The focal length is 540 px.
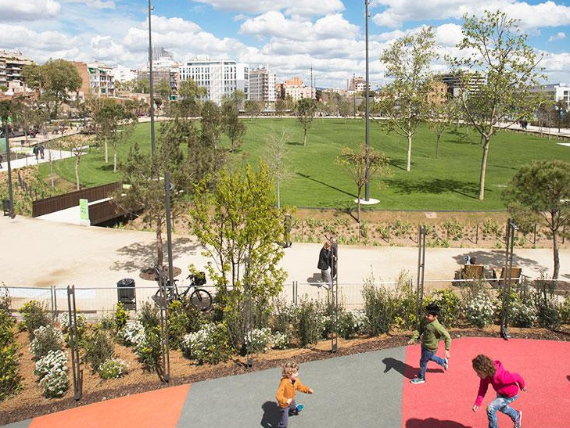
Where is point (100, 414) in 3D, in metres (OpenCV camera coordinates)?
(-3.31, 3.61, 10.01)

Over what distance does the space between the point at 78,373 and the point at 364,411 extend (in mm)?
5714

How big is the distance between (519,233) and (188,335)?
17189 millimetres

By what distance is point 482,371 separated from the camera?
7.81 m

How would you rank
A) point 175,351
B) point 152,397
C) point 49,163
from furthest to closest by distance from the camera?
point 49,163 → point 175,351 → point 152,397

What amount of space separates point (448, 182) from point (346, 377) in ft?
86.7

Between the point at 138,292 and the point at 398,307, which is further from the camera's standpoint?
the point at 138,292

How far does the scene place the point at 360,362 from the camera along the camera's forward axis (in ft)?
36.3

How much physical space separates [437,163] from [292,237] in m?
24.7

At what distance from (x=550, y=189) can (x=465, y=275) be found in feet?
12.1

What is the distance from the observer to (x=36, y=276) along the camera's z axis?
59.1 feet

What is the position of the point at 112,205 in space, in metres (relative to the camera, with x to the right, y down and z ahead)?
(-8.31, -0.43, 26.68)

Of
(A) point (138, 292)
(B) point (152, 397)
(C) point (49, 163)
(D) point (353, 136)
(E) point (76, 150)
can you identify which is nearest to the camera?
(B) point (152, 397)

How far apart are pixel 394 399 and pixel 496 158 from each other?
45282mm

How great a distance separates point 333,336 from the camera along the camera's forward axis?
38.6ft

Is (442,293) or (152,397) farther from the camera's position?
(442,293)

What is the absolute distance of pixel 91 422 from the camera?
32.0 ft

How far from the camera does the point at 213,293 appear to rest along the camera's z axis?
15709mm

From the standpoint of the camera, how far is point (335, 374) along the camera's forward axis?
10616 mm

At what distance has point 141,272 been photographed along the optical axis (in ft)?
59.6

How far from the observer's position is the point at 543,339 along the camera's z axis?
38.7 feet

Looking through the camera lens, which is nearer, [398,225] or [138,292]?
[138,292]

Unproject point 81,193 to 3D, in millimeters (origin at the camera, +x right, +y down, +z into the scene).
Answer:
(-10411, -1056, 28363)
